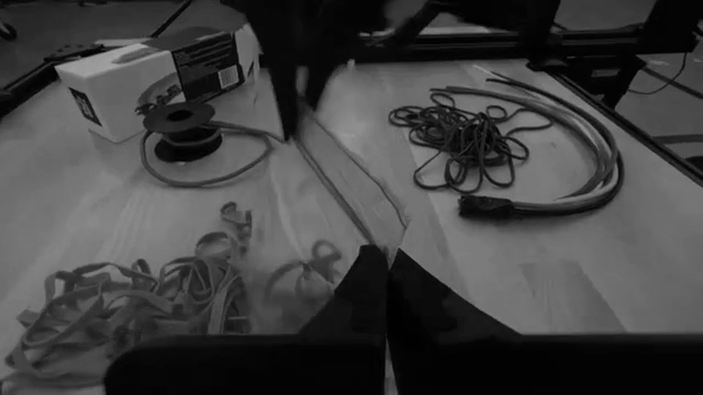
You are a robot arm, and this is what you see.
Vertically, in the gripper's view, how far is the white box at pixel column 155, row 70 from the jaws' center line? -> up: 5.7 cm
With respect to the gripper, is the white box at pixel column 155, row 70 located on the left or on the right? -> left
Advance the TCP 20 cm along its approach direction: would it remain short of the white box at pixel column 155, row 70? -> yes
